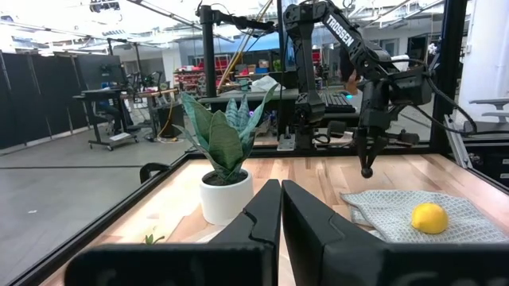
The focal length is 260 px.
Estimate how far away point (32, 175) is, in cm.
295.9
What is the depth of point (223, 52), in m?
3.954
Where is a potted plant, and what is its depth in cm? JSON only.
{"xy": [223, 129], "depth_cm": 38.9}
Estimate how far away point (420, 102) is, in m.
0.479
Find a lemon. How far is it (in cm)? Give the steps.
Location: (430, 219)
Opposite edges: (429, 233), (431, 203)
Span in pixels = sqrt((431 - 429)**2 + (233 - 203)**2) = 30 px
True span ~ 4.1 cm
Distance from the camera = focal length * true span / span in pixels = 260 * 4.1 / 30 = 35.5 cm
